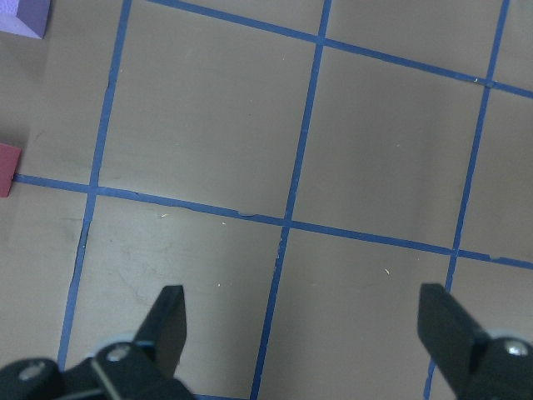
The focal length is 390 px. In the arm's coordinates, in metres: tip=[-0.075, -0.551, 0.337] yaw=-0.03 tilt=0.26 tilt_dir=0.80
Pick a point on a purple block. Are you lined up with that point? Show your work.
Purple block: pixel (22, 17)
Where the gripper would land: (243, 225)
Offset right in the image ≈ -0.232 m
Offset up in the image ≈ 0.228 m
Image right, in the arm's axes = (cos(yaw), sin(yaw)) = (cos(-0.03), sin(-0.03)) = (1.000, -0.030)
Image up, in the arm's axes = (-sin(yaw), cos(yaw)) = (0.030, 1.000)
Move = offset right × image right + offset up × image up = -0.232 × (1.000, -0.030) + 0.228 × (0.030, 1.000) = (-0.225, 0.235) m
Goal = tip + move = (-0.075, -0.551) + (-0.225, 0.235) = (-0.300, -0.316) m
Distance to move = √((-0.225)² + 0.235²) = 0.325 m
Lined up (within 0.02 m)? 0.325 ≥ 0.02, so no
